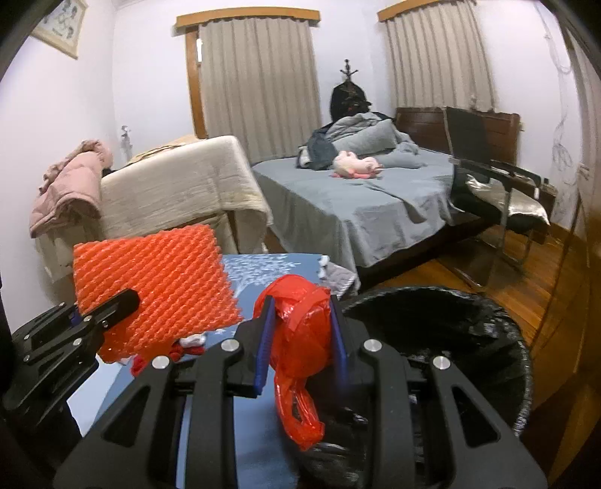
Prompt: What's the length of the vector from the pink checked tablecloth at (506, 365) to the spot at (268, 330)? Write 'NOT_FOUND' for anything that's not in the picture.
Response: NOT_FOUND

Prompt: How distant is the spot at (313, 99) from the crumpled red plastic bag at (300, 334)? Write 'NOT_FOUND' for anything that's not in the picture.
Response: 313.1 cm

Prompt: How distant is the black-lined round bin at (469, 331) from the spot at (470, 145)? Write 'NOT_FOUND' for anything that's not in the picture.
Response: 121.7 cm

Prompt: From the camera's point of view, which is nearer: the spot at (144, 286) or the spot at (432, 192)?
Response: the spot at (144, 286)

